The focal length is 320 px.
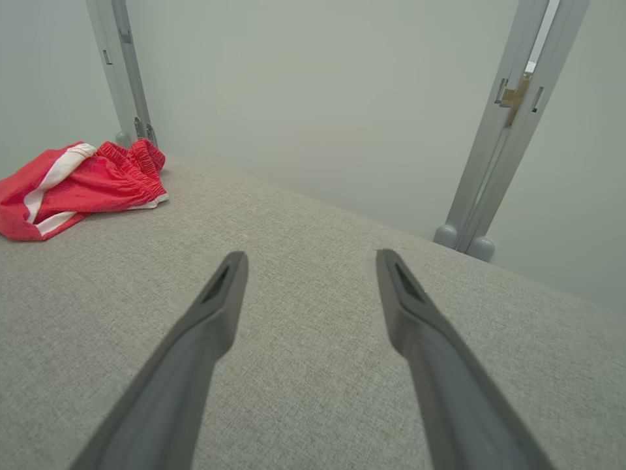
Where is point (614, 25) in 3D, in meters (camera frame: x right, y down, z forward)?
(0.378, -0.263, 0.396)

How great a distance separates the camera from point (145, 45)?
2.930ft

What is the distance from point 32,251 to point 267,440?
298 millimetres

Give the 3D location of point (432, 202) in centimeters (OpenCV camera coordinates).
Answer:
(23.3, -6.2, 63.8)

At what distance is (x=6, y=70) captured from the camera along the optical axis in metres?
0.667

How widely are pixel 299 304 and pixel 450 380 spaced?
0.204 metres

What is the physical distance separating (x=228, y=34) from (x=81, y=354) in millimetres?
740

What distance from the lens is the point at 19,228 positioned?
12.01 inches

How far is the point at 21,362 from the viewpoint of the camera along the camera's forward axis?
21.0 centimetres

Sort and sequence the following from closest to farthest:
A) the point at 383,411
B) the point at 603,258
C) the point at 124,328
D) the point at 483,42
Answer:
the point at 383,411 < the point at 124,328 < the point at 483,42 < the point at 603,258

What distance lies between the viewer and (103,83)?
86.1 cm

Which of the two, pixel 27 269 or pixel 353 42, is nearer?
pixel 27 269

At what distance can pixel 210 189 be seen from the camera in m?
0.432

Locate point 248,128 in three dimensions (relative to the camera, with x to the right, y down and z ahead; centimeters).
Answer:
(-16.5, -27.0, 81.7)

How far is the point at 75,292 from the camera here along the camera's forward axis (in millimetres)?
262

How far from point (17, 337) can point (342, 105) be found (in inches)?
23.96

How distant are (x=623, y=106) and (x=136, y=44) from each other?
1121 mm

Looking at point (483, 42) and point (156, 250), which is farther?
point (483, 42)

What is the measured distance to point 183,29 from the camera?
0.788 meters

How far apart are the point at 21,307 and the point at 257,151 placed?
2.147 feet

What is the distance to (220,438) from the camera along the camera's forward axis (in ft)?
0.592

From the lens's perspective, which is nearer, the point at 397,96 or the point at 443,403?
the point at 443,403

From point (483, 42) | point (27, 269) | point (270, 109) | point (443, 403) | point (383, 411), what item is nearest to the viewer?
point (443, 403)
